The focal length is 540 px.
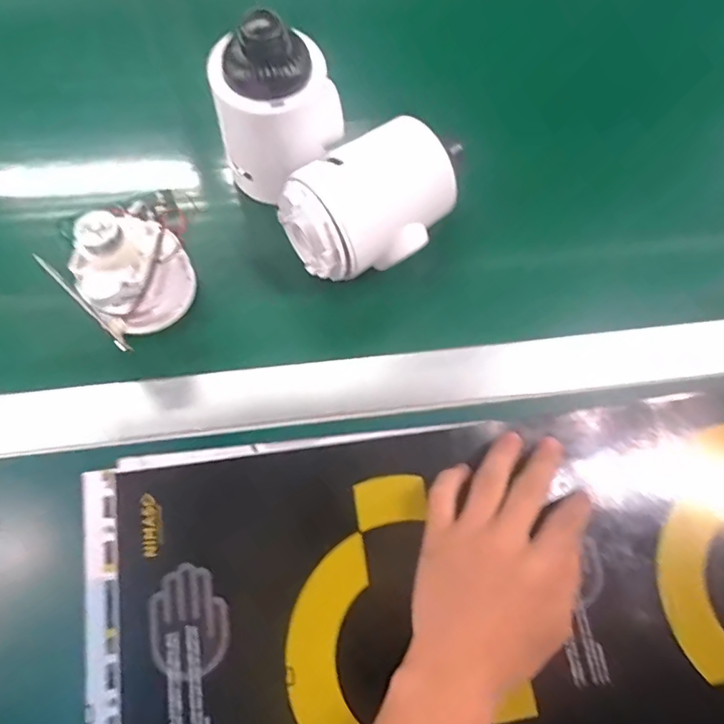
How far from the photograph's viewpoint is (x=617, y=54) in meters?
0.727

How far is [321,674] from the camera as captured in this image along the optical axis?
311 mm

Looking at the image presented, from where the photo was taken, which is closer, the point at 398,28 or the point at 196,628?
the point at 196,628

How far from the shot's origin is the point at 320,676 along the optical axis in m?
0.310

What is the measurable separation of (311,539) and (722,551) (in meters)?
0.377

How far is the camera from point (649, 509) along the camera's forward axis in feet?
1.153

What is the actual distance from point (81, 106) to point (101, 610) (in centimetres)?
53.4

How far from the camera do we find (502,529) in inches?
12.06

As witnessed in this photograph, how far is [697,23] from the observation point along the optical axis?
611mm

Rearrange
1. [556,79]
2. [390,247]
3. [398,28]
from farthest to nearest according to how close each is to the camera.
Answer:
[556,79] → [398,28] → [390,247]

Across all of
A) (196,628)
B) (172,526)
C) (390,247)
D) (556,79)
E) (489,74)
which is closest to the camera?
(196,628)

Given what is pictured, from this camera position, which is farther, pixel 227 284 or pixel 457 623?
pixel 227 284

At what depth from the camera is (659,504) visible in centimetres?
35.2

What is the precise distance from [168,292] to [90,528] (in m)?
0.154

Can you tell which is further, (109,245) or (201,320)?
(201,320)

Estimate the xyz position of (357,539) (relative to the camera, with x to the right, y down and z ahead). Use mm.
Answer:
(-3, 111, 336)

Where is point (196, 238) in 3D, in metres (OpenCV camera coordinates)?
(-0.126, -0.094, 0.408)

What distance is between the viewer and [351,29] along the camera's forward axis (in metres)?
0.694

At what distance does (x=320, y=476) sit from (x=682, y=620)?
353 mm

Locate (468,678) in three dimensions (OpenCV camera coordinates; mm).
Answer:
(54, 161, 273)

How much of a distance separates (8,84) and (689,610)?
733mm

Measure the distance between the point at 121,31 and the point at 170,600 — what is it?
1.912ft

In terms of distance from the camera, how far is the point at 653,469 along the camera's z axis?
359mm
